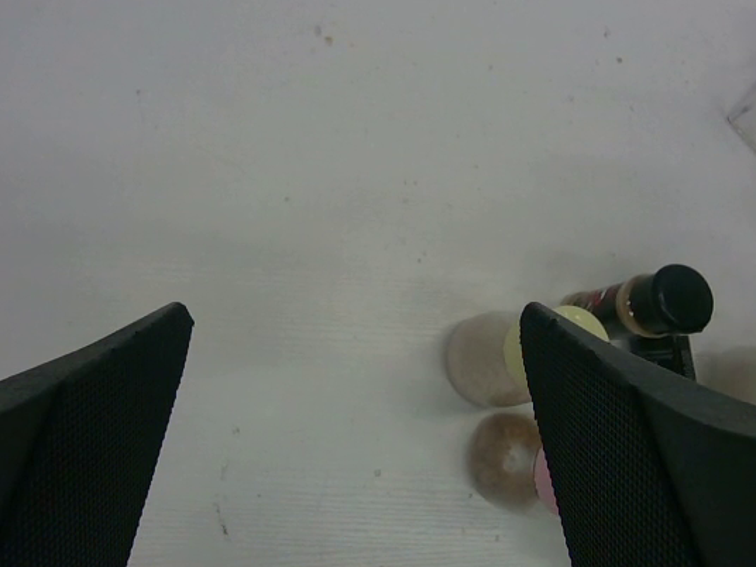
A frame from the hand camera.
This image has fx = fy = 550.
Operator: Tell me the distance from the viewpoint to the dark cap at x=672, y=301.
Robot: I'd say 31.2 centimeters.
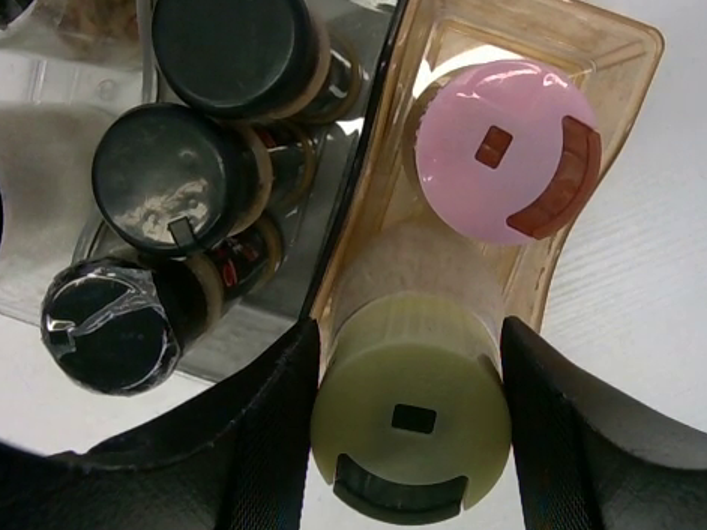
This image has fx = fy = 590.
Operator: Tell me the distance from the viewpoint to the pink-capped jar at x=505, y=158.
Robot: I'd say 14.6 centimeters.
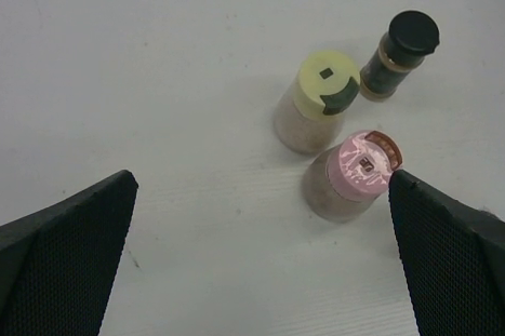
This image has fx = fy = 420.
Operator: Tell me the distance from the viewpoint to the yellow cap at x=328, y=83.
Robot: I'd say 30.9 centimeters.
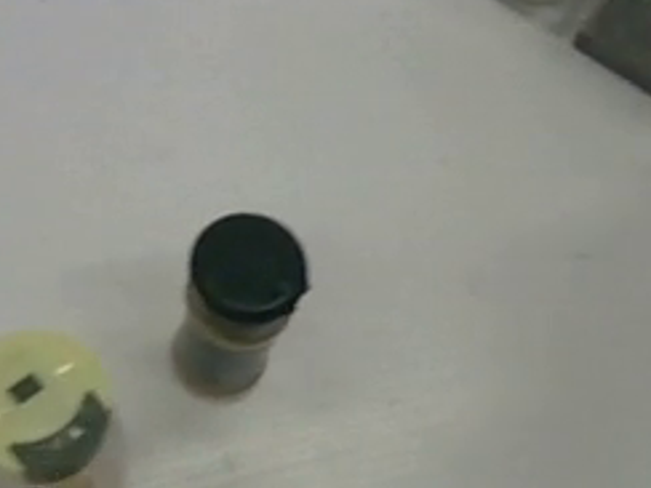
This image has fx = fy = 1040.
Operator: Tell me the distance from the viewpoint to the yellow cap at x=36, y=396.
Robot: I'd say 32.1 centimeters.
